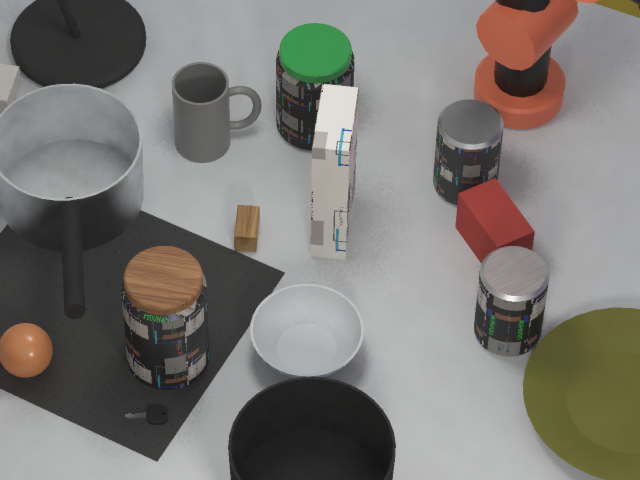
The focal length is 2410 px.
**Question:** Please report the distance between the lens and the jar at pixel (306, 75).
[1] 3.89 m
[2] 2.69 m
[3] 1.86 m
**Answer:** 2

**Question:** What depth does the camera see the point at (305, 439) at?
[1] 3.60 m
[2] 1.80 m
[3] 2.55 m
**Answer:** 3

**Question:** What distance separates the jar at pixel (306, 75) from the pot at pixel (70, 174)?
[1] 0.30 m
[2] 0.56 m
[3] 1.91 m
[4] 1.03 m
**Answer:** 1

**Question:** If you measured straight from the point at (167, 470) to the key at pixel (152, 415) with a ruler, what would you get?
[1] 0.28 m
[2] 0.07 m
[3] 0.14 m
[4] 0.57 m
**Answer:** 2

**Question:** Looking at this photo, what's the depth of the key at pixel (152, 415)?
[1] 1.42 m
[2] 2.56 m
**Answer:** 2

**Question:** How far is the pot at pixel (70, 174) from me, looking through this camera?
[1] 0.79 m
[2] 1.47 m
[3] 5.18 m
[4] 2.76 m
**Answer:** 4

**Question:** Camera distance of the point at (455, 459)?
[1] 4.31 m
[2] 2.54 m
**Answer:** 2

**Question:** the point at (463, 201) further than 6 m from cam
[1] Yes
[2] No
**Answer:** 2

